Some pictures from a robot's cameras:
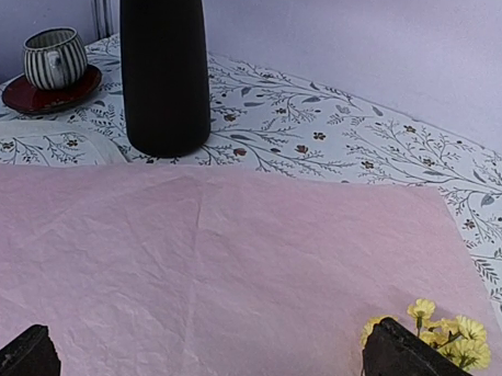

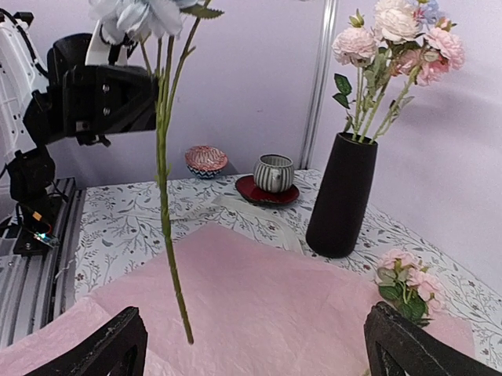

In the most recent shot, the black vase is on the right.
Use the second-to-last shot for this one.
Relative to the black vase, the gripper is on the right.
